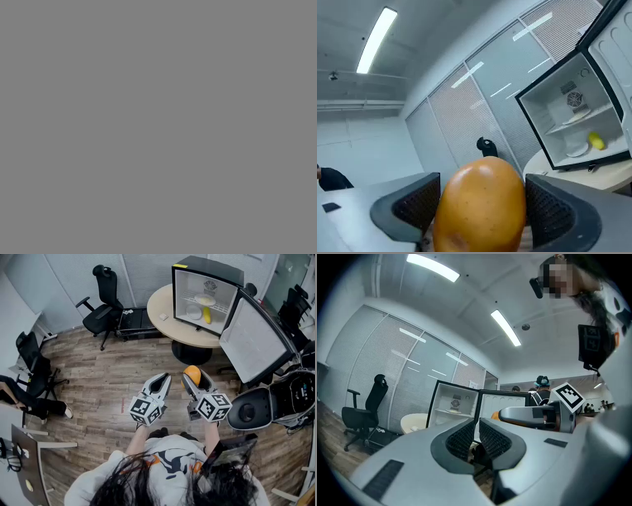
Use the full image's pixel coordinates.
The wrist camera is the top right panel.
Looking at this photo, would you say the fridge at pixel (x=580, y=116) is nearer to the camera than point (x=364, y=121)?
Yes.
I'm trying to figure out if point (x=504, y=134) or point (x=543, y=118) is closer to the camera. Which?
Point (x=543, y=118) is the nearer one.
Tell me the distance between point (x=447, y=162) and the fridge at pixel (x=580, y=116). (in centimetres)
Just about 231cm.
Point (x=444, y=44) vs point (x=545, y=92): is the first one nearer the camera?
No.
Of point (x=466, y=119) and point (x=447, y=162), which one is farther from the camera?
That would be point (x=447, y=162).
Judging from the image, how far is point (x=504, y=134) from point (x=545, y=92) (centimetres)?
Around 112cm.
